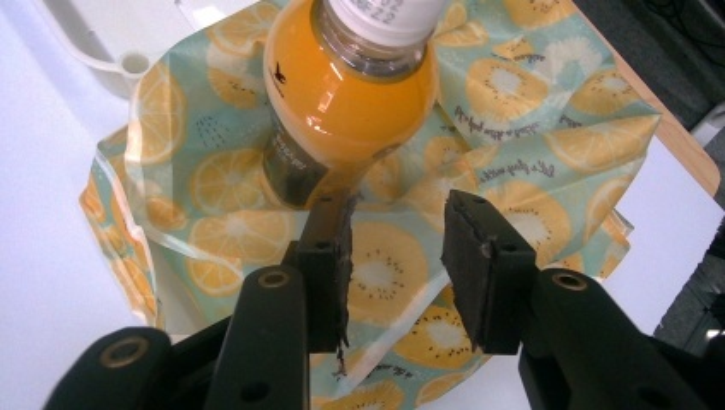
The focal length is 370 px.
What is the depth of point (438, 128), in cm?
25.0
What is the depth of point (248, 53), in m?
0.160
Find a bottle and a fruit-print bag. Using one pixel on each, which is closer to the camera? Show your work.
Bottle: pixel (351, 69), depth ≈ 10.4 cm
Fruit-print bag: pixel (532, 137), depth ≈ 19.2 cm
Comparison: 10.4 < 19.2
Closer to the camera: bottle
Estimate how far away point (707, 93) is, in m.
1.374
